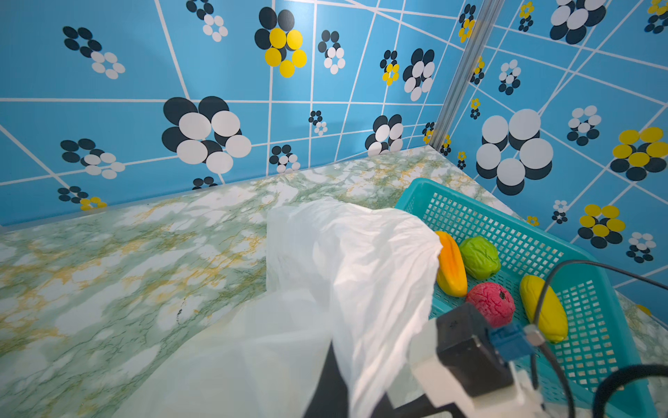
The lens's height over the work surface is 38.4 cm.
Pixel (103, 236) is 0.0 cm above the work surface.
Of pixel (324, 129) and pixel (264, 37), pixel (264, 37) is higher.
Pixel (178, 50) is 25.0 cm above the work surface.
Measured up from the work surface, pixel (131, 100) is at 17.5 cm.
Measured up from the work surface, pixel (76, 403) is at 0.0 cm.
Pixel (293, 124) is 10.8 cm above the work surface.
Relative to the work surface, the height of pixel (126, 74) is 21.5 cm.
